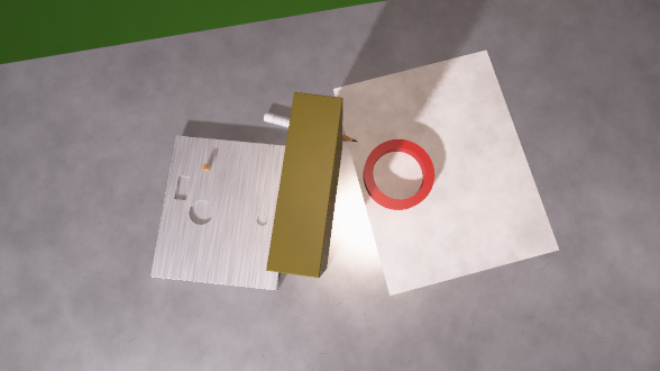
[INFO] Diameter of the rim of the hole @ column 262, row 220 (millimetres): 16
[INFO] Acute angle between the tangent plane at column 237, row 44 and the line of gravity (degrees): 90
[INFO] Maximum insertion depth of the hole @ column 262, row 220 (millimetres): 4
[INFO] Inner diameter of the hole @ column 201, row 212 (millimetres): 36
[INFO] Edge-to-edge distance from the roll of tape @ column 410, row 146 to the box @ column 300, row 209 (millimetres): 36
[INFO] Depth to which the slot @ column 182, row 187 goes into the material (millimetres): 6
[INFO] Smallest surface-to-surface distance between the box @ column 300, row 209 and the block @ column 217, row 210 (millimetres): 16
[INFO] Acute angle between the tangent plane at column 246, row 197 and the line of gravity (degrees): 90
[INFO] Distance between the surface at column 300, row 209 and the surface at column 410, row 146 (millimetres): 287
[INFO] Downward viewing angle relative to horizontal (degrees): 82
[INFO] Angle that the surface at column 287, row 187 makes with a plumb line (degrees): 90
